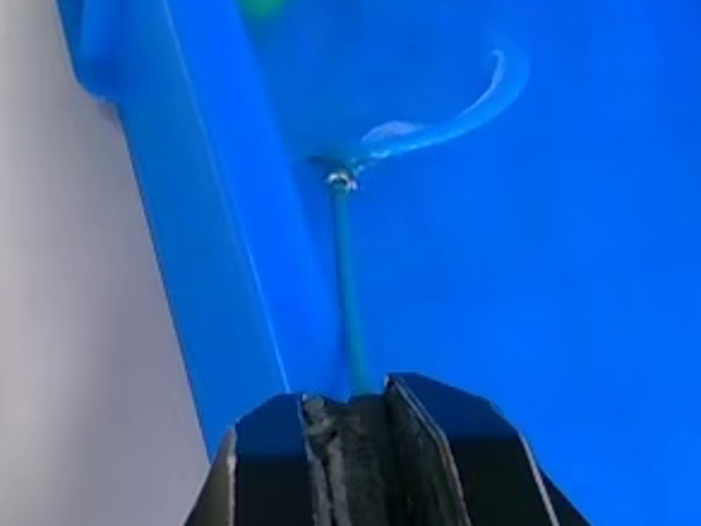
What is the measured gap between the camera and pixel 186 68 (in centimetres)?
14.2

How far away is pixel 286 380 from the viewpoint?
0.114 m

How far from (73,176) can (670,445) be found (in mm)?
146

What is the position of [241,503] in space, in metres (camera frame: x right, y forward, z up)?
(-0.008, 0.067, -0.017)

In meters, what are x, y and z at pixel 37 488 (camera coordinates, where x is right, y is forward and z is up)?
(-0.060, 0.173, -0.043)

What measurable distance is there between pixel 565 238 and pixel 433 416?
0.511ft

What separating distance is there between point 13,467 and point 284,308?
0.086m

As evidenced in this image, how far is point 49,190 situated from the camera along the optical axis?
0.206 meters

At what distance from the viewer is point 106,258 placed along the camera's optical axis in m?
0.202

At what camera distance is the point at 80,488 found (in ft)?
0.576

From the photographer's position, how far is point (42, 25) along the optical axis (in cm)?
22.5

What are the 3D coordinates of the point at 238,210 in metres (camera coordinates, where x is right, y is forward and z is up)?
(-0.015, 0.126, 0.007)

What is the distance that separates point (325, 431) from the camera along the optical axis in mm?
82

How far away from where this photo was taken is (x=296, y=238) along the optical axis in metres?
0.126

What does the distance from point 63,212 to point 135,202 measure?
0.016 meters

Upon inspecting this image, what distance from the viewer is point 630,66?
262 millimetres
